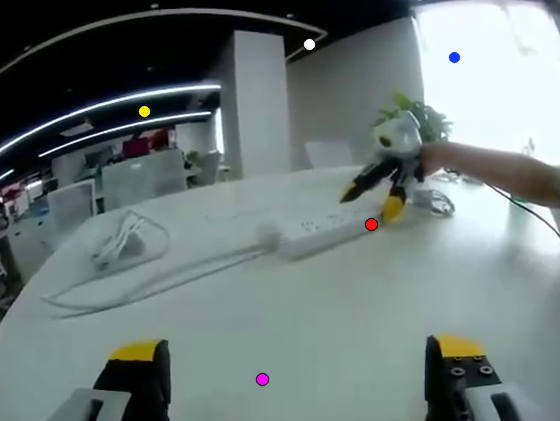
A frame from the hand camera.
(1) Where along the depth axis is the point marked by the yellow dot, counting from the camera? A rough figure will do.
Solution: Around 358 centimeters.
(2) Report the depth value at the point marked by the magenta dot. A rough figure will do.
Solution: Around 11 centimeters.
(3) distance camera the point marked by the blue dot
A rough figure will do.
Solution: Around 137 centimeters.
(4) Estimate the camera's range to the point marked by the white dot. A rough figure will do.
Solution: Around 269 centimeters.
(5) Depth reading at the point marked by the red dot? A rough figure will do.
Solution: Around 32 centimeters.
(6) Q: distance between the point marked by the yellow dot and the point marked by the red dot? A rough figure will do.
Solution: Around 463 centimeters.
